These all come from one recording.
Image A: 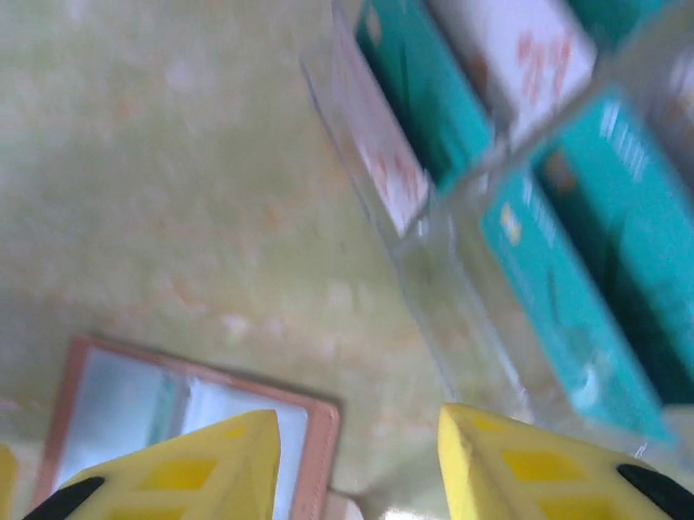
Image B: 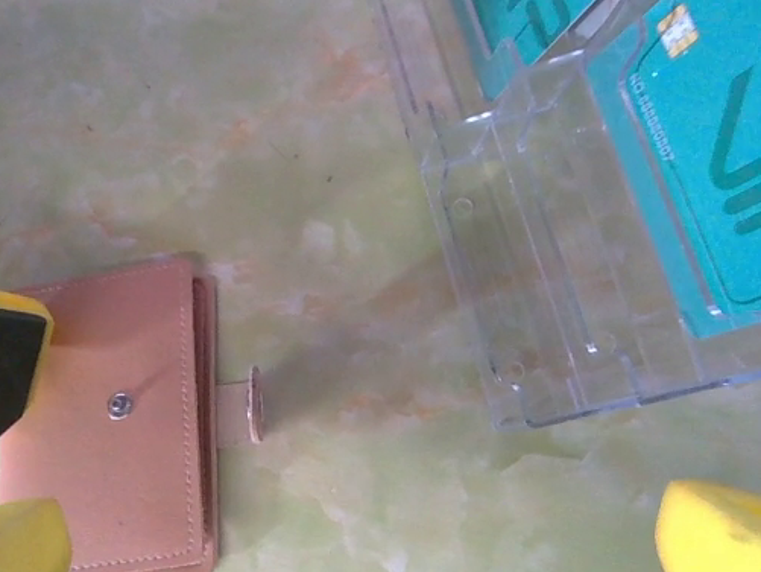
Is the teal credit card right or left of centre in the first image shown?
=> right
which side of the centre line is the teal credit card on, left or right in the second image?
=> right
